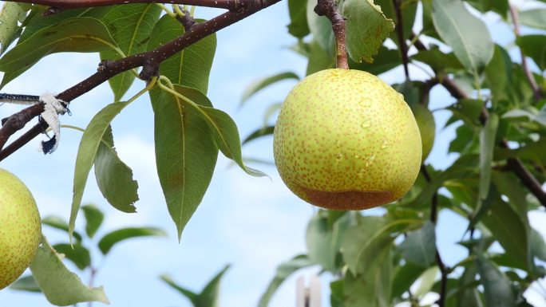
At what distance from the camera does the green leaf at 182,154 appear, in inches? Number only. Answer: 30.4
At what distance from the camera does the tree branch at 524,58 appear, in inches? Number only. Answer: 46.7
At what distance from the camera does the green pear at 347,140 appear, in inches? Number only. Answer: 25.3
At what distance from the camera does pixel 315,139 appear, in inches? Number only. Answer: 25.4
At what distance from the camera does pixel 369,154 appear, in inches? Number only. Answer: 25.4
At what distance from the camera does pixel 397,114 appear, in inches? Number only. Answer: 26.1
